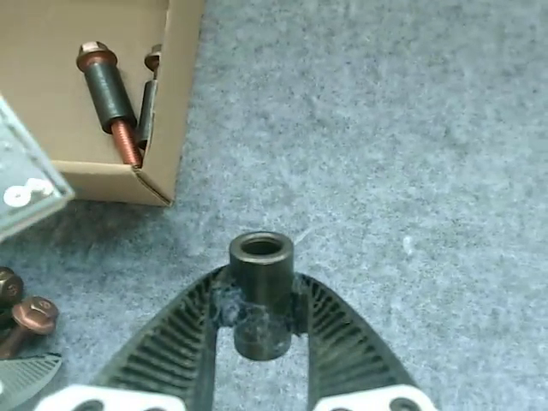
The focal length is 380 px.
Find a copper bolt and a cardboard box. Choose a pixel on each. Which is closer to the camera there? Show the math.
Copper bolt: at (35, 316), depth ≈ 17.8 cm
Cardboard box: at (43, 33), depth ≈ 22.7 cm
Compare the depths: 17.8 < 22.7
Answer: copper bolt
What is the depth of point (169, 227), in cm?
20.0
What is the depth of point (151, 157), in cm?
16.4
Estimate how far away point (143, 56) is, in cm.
22.3
